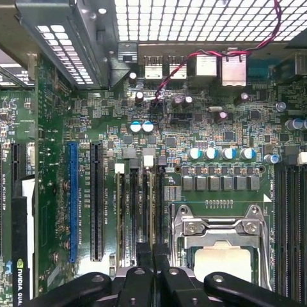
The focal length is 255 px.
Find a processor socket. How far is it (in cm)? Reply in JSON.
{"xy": [222, 265], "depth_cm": 19.1}
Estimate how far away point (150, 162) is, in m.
0.18
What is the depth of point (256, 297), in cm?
8.3
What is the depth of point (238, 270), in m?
0.19
